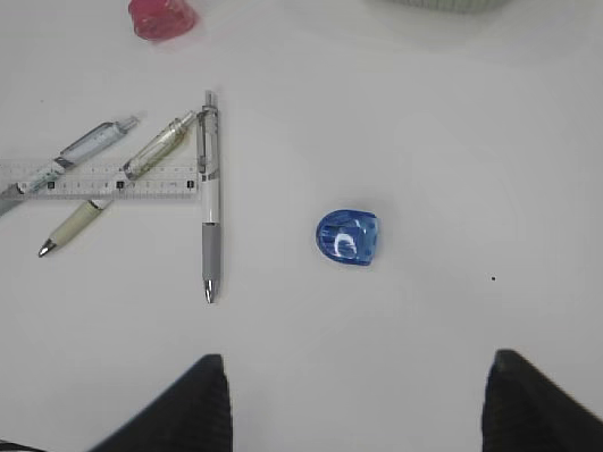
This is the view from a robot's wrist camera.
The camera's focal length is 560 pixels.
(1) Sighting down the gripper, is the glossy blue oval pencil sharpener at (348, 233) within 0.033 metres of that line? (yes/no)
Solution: no
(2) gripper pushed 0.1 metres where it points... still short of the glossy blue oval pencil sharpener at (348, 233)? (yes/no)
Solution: yes
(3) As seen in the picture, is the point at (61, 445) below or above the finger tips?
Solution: below
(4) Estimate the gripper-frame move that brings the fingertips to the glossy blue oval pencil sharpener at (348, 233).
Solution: 0.001 metres to the right, 0.070 metres down, 0.243 metres forward
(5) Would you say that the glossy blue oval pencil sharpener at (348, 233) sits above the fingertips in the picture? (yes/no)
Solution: yes
